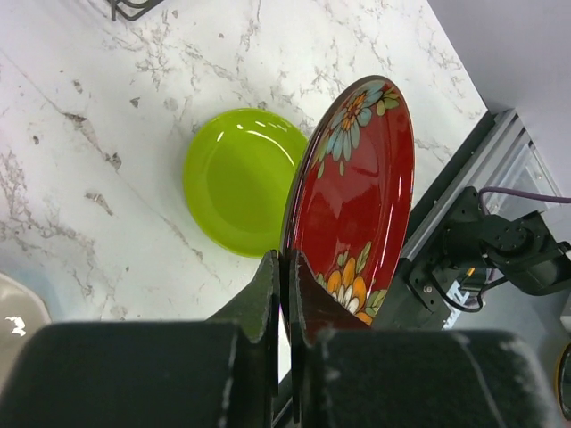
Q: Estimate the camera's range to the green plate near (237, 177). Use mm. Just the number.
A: 352
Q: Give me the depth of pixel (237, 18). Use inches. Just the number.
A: 14.7
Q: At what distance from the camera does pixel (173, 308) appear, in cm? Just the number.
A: 31.7
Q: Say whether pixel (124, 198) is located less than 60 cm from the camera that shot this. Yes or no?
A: yes
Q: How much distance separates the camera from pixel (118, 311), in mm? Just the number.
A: 295
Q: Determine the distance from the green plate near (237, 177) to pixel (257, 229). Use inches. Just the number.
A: 2.2
